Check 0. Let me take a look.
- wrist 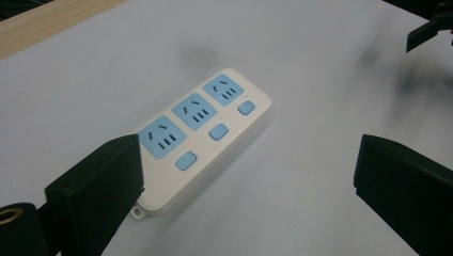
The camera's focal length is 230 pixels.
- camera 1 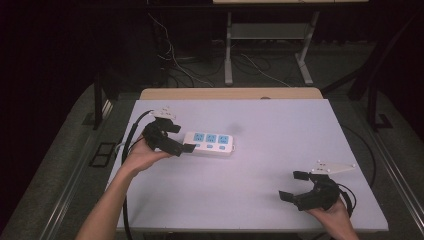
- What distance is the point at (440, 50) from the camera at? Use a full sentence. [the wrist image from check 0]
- From where the picture was taken, the point at (440, 50) is about 40.2 centimeters away.
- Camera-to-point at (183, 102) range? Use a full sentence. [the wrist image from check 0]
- The range from the camera to the point at (183, 102) is 23.3 centimeters.
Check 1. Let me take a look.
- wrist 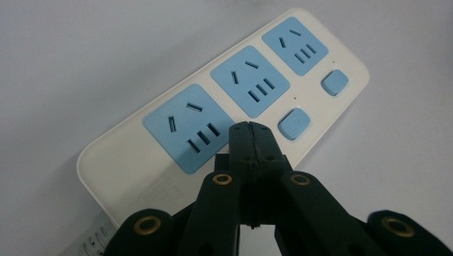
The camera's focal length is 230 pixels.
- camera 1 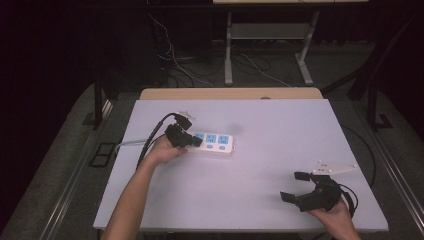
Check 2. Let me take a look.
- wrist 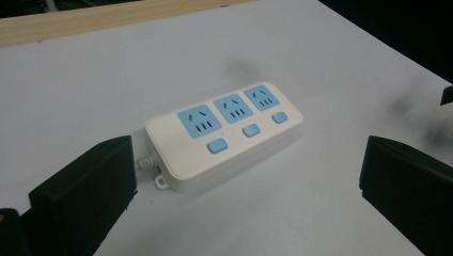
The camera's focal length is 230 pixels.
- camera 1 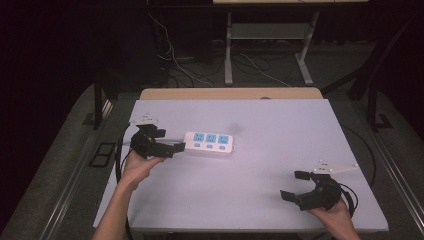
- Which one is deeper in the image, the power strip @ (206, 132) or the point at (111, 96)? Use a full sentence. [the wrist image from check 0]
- In terms of distance to the camera, between the point at (111, 96) and the power strip @ (206, 132) the larger belongs to the point at (111, 96).
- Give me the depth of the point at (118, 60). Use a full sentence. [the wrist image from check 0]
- The range from the camera to the point at (118, 60) is 28.7 centimeters.
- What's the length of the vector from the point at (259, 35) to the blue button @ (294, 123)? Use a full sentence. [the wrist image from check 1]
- The distance from the point at (259, 35) to the blue button @ (294, 123) is 5.8 centimeters.
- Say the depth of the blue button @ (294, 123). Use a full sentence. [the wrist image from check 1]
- From the lens, the blue button @ (294, 123) is about 12.2 centimeters away.
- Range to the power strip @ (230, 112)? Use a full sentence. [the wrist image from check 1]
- The distance between the lens and the power strip @ (230, 112) is 11.7 centimeters.
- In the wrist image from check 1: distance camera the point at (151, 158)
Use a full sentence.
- The point at (151, 158) is at a depth of 10.1 centimeters.
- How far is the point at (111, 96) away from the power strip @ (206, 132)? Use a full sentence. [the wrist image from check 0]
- In the real scene, the point at (111, 96) and the power strip @ (206, 132) are separated by 12.4 centimeters, point to point.
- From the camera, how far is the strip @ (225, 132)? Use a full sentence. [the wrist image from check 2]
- The strip @ (225, 132) appears at a camera distance of 22.8 centimeters.
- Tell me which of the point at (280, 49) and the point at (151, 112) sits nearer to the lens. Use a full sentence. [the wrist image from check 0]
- Of the point at (280, 49) and the point at (151, 112), the camera is closer to the point at (151, 112).
